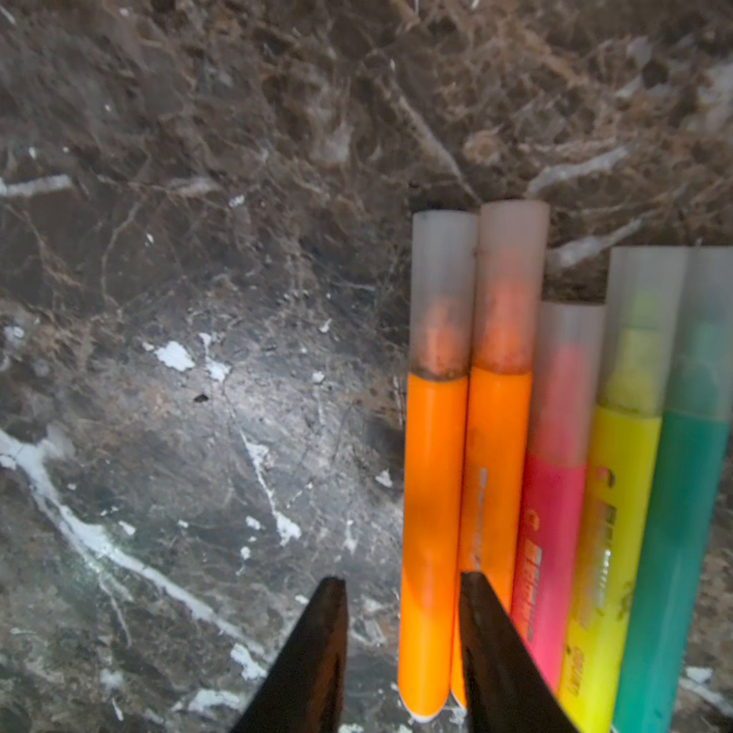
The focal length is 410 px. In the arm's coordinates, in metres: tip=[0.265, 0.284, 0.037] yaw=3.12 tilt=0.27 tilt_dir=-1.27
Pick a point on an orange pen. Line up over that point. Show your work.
Orange pen: pixel (515, 222)
Spot straight below the gripper: (408, 555)
Offset right in the picture ~ 0.022 m
Offset up in the picture ~ 0.079 m
Picture right, in the arm's axes = (cos(yaw), sin(yaw)) = (cos(3.12), sin(3.12)) = (-1.000, 0.022)
Picture up, in the arm's axes = (-sin(yaw), cos(yaw)) = (-0.022, -1.000)
Move = offset right * picture right + offset up * picture up = 0.022 * (-1.000, 0.022) + 0.079 * (-0.022, -1.000) = (-0.024, -0.079) m
Goal = tip + move = (0.265, 0.284) + (-0.024, -0.079) = (0.241, 0.205) m
Distance to move = sqrt((-0.024)**2 + (-0.079)**2) = 0.083 m
Lined up to begin with (within 0.02 m)? 0.083 >= 0.02, so no
